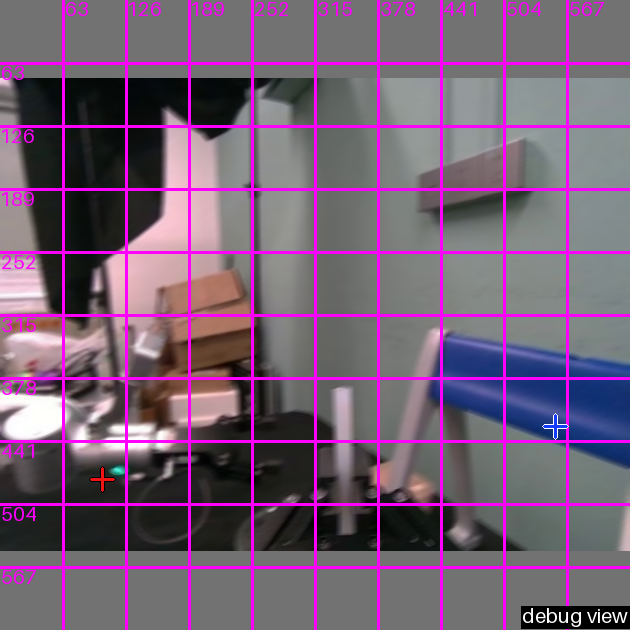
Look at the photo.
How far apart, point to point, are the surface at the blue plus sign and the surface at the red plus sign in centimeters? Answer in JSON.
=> {"value_cm": 65.1}
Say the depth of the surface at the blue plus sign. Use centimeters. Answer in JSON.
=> {"value_cm": 29.7}
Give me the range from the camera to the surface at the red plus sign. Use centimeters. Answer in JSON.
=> {"value_cm": 62.4}
